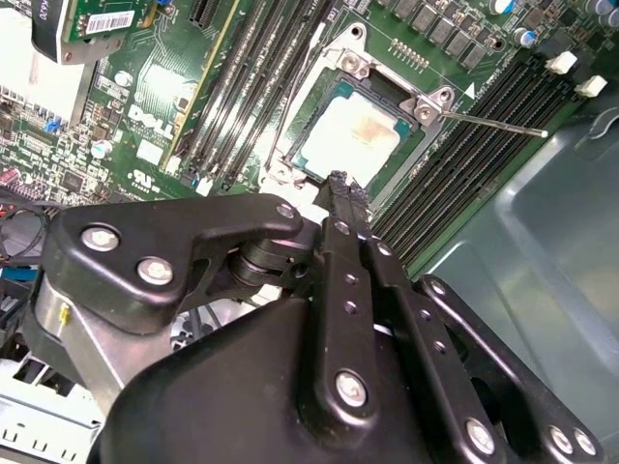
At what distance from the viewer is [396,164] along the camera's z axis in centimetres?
21.9

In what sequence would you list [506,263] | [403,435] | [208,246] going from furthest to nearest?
[506,263]
[208,246]
[403,435]

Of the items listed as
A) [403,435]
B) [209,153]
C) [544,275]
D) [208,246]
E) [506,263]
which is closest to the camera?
[403,435]

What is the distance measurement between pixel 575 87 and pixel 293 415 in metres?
0.205

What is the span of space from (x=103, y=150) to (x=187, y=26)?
0.278 ft

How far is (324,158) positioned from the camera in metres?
0.212

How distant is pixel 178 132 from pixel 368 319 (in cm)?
14.3

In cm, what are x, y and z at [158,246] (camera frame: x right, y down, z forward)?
(-2.9, 0.3, 7.5)

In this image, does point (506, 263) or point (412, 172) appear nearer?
point (506, 263)

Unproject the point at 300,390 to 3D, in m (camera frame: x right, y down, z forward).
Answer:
(-0.001, 0.027, 0.064)

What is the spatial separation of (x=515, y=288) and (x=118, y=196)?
233 millimetres

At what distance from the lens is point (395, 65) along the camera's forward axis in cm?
19.2

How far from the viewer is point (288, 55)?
0.191 m

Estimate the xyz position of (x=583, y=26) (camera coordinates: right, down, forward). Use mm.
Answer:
(129, -96, 178)

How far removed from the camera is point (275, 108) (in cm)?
20.4

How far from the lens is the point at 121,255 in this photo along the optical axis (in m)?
0.068

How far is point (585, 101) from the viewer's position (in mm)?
194

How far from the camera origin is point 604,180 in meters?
0.171

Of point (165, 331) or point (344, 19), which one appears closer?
point (165, 331)

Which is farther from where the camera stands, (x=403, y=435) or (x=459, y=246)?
(x=459, y=246)

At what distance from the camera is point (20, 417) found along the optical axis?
23.4cm

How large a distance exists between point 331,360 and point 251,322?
19mm

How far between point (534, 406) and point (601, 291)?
0.086m
